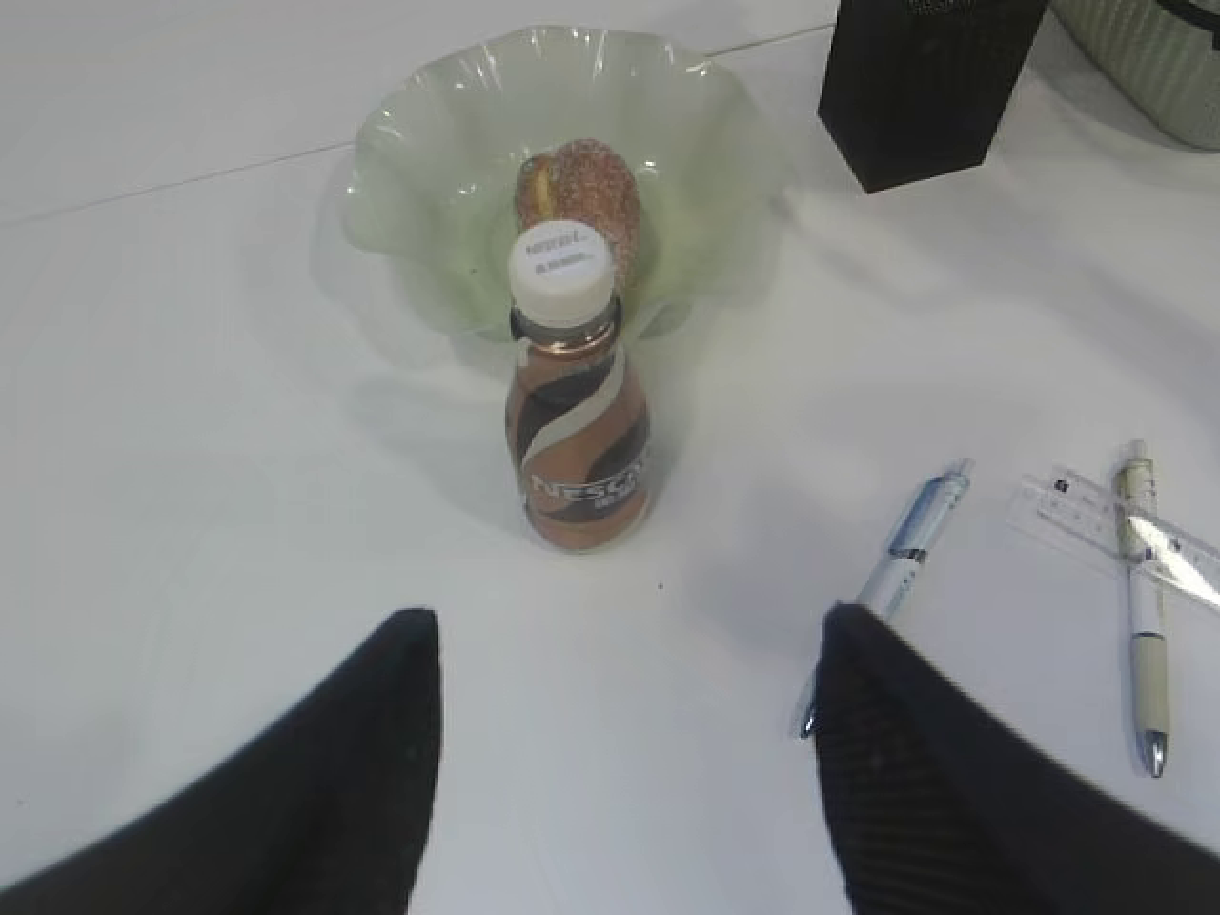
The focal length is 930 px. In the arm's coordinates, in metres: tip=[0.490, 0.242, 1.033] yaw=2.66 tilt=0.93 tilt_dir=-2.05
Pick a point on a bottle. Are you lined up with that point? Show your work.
Bottle: at (578, 410)
Where the gripper would land, going straight down: (622, 898)
Offset right in the picture ≈ -0.015 m
Offset up in the picture ≈ 0.140 m
Picture right, in the arm's axes = (cos(yaw), sin(yaw)) = (cos(2.66), sin(2.66)) = (-0.886, 0.463)
Picture up, in the arm's axes = (-sin(yaw), cos(yaw)) = (-0.463, -0.886)
Move = offset right × picture right + offset up × picture up = -0.015 × (-0.886, 0.463) + 0.140 × (-0.463, -0.886) = (-0.052, -0.131) m
Goal = tip + move = (0.490, 0.242) + (-0.052, -0.131) = (0.438, 0.111) m
Distance to move = √((-0.052)² + (-0.131)²) = 0.141 m
Lined up (within 0.02 m)? 0.141 ≥ 0.02, so no
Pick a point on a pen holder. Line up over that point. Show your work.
Pen holder: at (921, 71)
Where the gripper would land, going straight down: (622, 898)
Offset right in the picture ≈ 0.144 m
Offset up in the picture ≈ 0.348 m
Picture right, in the arm's axes = (cos(yaw), sin(yaw)) = (cos(2.66), sin(2.66)) = (-0.886, 0.463)
Picture up, in the arm's axes = (-sin(yaw), cos(yaw)) = (-0.463, -0.886)
Move = offset right × picture right + offset up × picture up = 0.144 × (-0.886, 0.463) + 0.348 × (-0.463, -0.886) = (-0.289, -0.242) m
Goal = tip + move = (0.490, 0.242) + (-0.289, -0.242) = (0.201, 0.000) m
Distance to move = √((-0.289)² + (-0.242)²) = 0.377 m
Lined up already (within 0.02 m)? 0.377 ≥ 0.02, so no
